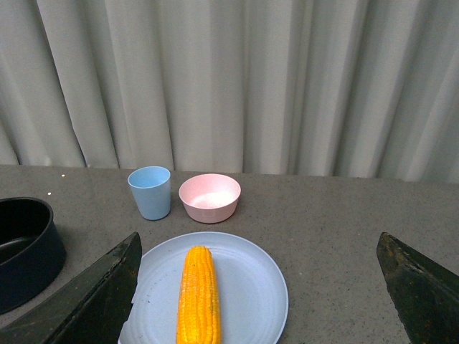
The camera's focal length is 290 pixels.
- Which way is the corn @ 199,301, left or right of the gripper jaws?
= left
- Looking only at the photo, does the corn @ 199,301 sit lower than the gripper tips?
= yes
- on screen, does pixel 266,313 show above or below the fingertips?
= below
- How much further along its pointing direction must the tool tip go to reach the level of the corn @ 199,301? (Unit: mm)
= 143
